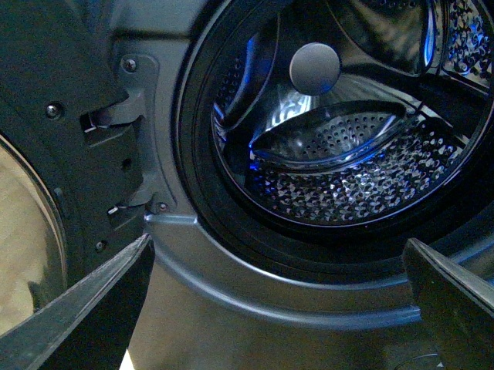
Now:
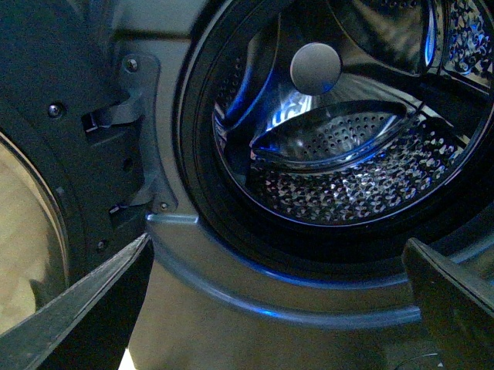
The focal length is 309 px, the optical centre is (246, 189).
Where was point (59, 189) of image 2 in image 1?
[57, 189]
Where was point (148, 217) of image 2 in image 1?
[147, 218]
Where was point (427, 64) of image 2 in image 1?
[426, 64]
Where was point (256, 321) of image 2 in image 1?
[256, 322]
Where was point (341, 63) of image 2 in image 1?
[340, 63]
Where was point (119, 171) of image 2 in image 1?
[117, 172]
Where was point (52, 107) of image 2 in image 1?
[50, 107]
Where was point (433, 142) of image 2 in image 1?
[432, 142]
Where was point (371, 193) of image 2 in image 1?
[371, 193]
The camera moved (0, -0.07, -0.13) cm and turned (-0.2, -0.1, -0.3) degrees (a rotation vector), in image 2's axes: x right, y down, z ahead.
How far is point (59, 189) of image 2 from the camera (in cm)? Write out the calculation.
In image 1: (57, 189)
Lens distortion: small
Without the rotation = (57, 189) rotated by (0.2, 0.1, 0.3) degrees = (58, 187)
Shift in y = 187 - 189 = -2 px, too small to triangulate
Depth by eye: about 21.2 cm
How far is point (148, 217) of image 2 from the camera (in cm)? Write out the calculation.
In image 1: (147, 218)
Lens distortion: small
Without the rotation = (147, 218) rotated by (0.2, 0.1, 0.3) degrees = (147, 216)
Shift in x = 147 - 148 = -1 px, too small to triangulate
Depth by eye: about 34.3 cm
